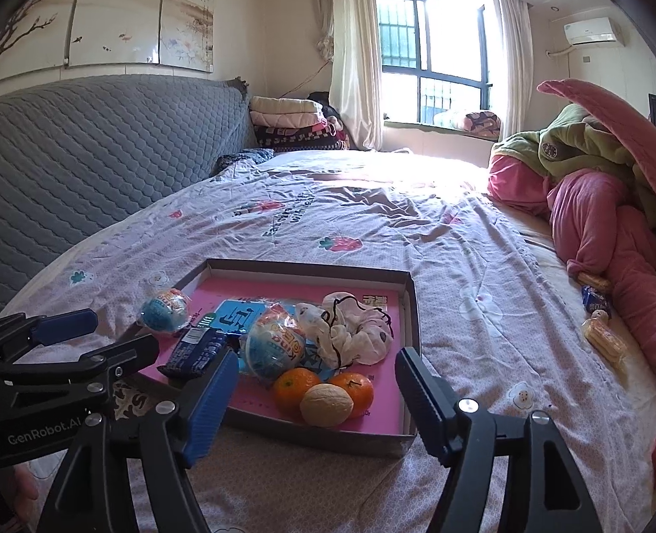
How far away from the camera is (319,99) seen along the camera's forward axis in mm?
2345

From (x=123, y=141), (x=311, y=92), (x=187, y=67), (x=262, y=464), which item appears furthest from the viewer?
(x=311, y=92)

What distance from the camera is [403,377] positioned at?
0.337 ft

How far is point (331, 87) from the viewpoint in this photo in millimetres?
2215

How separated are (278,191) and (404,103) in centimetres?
299.4

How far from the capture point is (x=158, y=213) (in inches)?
25.79

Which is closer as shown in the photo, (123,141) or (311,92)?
(123,141)

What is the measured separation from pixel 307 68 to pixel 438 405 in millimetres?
2957

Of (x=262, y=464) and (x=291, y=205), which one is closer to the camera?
(x=262, y=464)

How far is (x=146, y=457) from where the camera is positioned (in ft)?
0.148

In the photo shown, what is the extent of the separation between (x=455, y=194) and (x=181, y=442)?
82.4cm

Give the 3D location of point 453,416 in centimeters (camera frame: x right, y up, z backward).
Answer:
(3.9, -4.6, -6.8)

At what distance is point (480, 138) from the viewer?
7.607 ft

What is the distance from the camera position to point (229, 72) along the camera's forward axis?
1.633 metres

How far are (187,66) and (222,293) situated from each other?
168.7 cm

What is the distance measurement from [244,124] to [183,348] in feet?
5.779

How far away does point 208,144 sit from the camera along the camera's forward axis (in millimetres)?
1200

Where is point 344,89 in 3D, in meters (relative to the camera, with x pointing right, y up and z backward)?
(0.166, 1.692, -2.177)

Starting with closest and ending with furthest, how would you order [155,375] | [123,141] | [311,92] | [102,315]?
[155,375]
[102,315]
[123,141]
[311,92]

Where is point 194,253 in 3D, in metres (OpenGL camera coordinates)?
(-0.237, 0.025, -0.441)

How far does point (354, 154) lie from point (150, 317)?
4.638 ft

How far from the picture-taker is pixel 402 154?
1431 millimetres

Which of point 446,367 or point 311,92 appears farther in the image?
point 311,92
